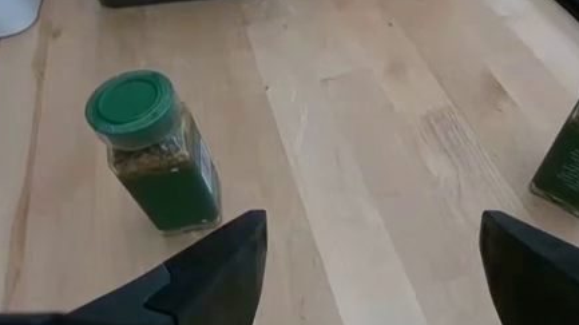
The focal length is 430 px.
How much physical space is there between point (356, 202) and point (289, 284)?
7.1cm

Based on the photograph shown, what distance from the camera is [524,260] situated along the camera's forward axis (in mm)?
81

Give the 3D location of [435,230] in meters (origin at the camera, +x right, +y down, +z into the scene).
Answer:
(0.096, 0.045, 0.277)

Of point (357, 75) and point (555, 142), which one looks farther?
point (357, 75)

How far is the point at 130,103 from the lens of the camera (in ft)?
0.739

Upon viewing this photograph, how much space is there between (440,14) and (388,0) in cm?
5.5

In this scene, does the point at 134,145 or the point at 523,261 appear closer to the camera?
the point at 523,261

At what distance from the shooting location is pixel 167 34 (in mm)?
433

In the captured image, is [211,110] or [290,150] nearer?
[290,150]

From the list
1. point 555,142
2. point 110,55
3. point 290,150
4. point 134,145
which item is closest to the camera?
point 134,145

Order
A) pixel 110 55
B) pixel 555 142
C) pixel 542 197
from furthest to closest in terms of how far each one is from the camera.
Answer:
pixel 110 55
pixel 542 197
pixel 555 142

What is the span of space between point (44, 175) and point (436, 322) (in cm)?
29.7

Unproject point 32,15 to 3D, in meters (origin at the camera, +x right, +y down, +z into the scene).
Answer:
(-0.261, -0.151, 0.465)

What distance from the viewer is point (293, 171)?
31.8 centimetres

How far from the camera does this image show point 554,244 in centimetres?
8.0

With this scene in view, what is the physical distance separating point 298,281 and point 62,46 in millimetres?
337

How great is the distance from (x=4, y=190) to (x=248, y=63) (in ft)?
0.693

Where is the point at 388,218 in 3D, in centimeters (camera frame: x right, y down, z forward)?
(6.7, 3.8, 28.6)

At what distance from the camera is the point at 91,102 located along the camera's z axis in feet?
0.750

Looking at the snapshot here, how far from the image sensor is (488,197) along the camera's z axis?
28.5cm

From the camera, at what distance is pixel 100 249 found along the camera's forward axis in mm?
300

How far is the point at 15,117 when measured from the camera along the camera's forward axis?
1.266 feet

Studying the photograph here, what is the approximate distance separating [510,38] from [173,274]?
39.7 centimetres
